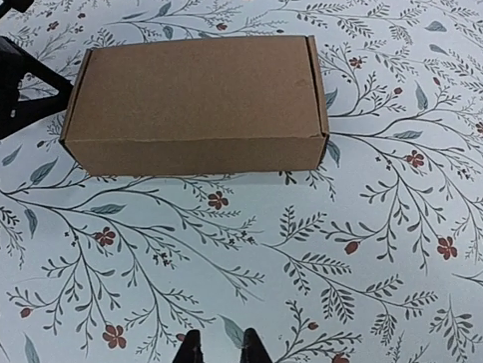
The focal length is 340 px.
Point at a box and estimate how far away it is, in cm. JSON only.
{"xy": [227, 104], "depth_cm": 21.9}
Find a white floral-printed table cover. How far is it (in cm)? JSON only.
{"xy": [53, 284], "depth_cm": 22.8}
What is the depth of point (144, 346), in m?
0.20
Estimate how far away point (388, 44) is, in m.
0.30
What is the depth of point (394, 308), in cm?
19.9
